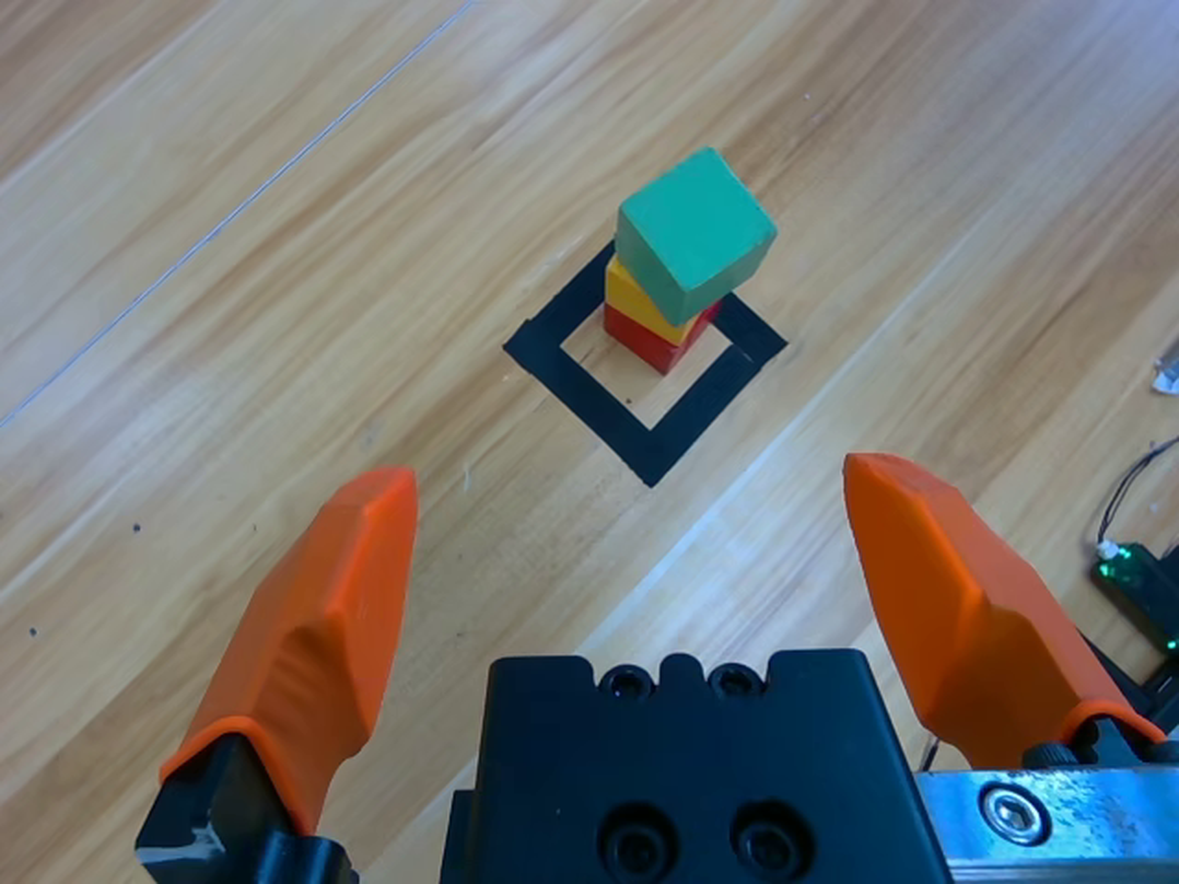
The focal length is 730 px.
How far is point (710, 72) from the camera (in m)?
0.391
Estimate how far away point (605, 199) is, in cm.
37.9
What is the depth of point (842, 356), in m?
0.364
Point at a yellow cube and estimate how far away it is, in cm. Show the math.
Location: (629, 299)
Edge pixels: (607, 276), (686, 335)
Size in the image = √((686 − 607)² + (335 − 276)²) = 99 px
True size ≈ 4.1 cm
Depth = focal length × true size ÷ size in the image = 730 × 4.1 ÷ 99 = 30.2 cm
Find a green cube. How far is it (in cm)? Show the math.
Location: (693, 238)
Edge pixels: (635, 278), (749, 193)
Size in the image = √((749 − 635)² + (278 − 193)²) = 142 px
True size ≈ 5.1 cm
Depth = focal length × true size ÷ size in the image = 730 × 5.1 ÷ 142 = 26.2 cm
